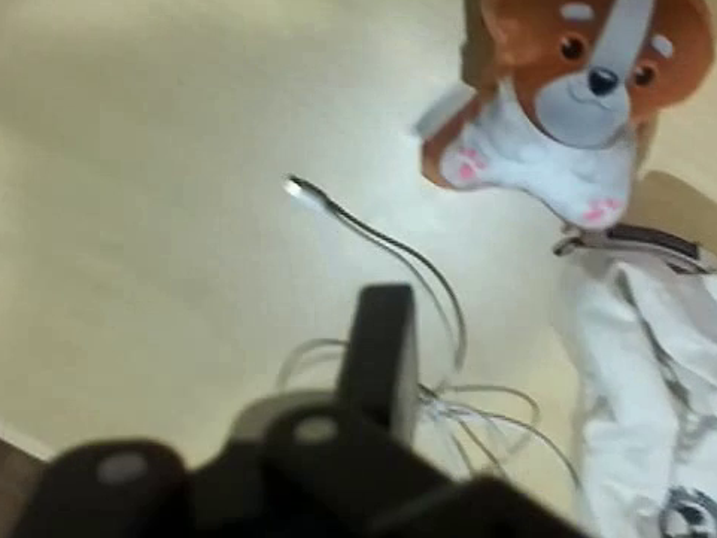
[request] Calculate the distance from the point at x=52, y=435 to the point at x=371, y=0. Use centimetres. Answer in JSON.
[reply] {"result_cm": 37.9}
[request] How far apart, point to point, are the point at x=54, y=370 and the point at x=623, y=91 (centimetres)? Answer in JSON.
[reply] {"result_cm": 41.4}
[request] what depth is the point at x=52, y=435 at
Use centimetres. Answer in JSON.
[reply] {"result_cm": 73.8}
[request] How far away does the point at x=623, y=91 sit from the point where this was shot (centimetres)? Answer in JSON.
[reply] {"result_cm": 44.7}
